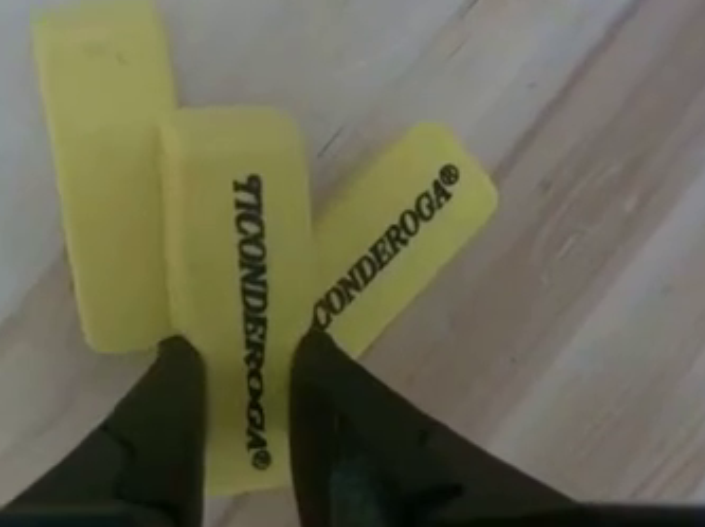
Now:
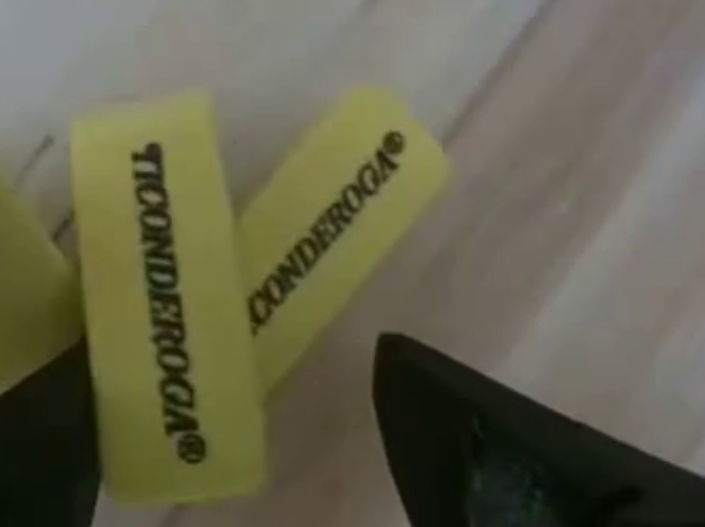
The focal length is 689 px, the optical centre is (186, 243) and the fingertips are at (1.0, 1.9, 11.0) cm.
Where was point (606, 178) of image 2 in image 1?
[668, 181]
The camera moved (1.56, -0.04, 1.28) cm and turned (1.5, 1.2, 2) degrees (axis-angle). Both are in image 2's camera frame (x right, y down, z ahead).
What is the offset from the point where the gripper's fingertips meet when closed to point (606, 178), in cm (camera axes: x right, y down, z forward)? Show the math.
Match in image 1: (668, 181)
Lens distortion: small
With the camera's turn undone = (668, 181) rotated by (-1.5, -1.2, -2) degrees = (644, 184)
Disparity in x = 644 − 606 = 38 px
Pixels from centre = 644 − 186 = 458 px
Depth = (focal length × move right − pixels from centre × move ahead) ÷ disparity = (689 × 1.56 − 458 × 1.28) ÷ 38 = (1074.84 − 586.24) ÷ 38 = 488.6 ÷ 38 = 12.9 cm
Right of the camera = (x − centre x) × depth ÷ focal length = (606 − 186) × 12.9 ÷ 689 = 7.9 cm
Down from the camera = (y − centre y) × depth ÷ focal length = (178 − 243) × 12.9 ÷ 689 = -1.2 cm
Offset = (right, down, depth) − fingertips = (7.9, -1.2, 12.9) − (1.0, 1.9, 11.0) = (6.9, -3.1, 1.9) cm
Between the fingers? no
